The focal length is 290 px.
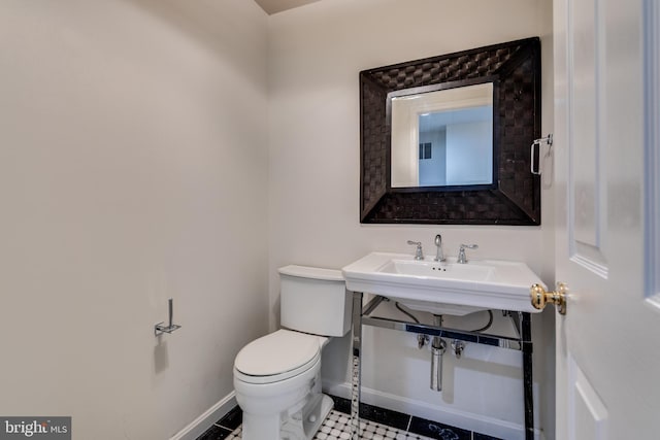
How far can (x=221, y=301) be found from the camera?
1.62 meters

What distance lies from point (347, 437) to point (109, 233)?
4.75 feet

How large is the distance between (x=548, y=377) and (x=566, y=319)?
1053 mm

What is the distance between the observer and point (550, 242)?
128cm

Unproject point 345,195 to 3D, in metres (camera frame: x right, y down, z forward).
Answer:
(0.10, -0.15, 1.77)

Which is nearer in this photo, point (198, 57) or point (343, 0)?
point (198, 57)

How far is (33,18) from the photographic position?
91cm

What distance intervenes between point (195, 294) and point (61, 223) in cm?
65

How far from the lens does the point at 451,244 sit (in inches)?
60.6

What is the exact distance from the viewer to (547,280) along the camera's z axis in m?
1.33

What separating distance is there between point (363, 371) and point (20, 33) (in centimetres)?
203

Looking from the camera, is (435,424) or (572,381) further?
(435,424)

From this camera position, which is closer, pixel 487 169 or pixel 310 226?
pixel 487 169

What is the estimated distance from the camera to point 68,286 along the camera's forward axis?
1.00m

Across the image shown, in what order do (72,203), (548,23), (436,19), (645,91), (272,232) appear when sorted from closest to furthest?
(645,91)
(72,203)
(548,23)
(436,19)
(272,232)

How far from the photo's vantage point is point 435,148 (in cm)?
155

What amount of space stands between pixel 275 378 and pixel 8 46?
4.66 feet

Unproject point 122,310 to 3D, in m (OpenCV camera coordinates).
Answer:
(-0.81, 0.36, 1.16)

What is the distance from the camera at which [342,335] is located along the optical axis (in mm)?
1624

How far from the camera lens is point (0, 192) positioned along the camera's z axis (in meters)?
0.85

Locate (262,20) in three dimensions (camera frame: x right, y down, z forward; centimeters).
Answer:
(-44, -131, 193)

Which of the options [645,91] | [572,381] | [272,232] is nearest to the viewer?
[645,91]

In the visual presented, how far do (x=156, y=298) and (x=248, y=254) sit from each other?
61 centimetres
